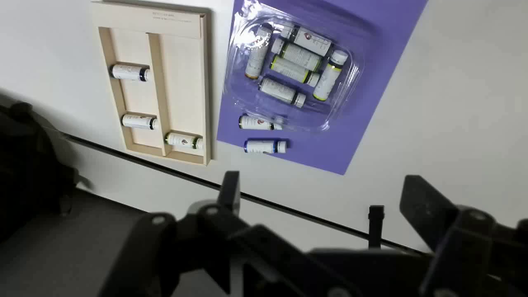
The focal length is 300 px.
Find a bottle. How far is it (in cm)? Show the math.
Location: (338, 58)
Endpoints: (318, 99), (342, 50)
Apparent span = √((342 - 318)² + (99 - 50)²) = 55 px
True span ≈ 8.1 cm
Depth = focal length × true span / apparent span = 300 × 8.1 / 55 = 44.2 cm
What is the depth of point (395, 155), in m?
0.543
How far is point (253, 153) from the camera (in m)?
0.600
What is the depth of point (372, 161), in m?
0.559
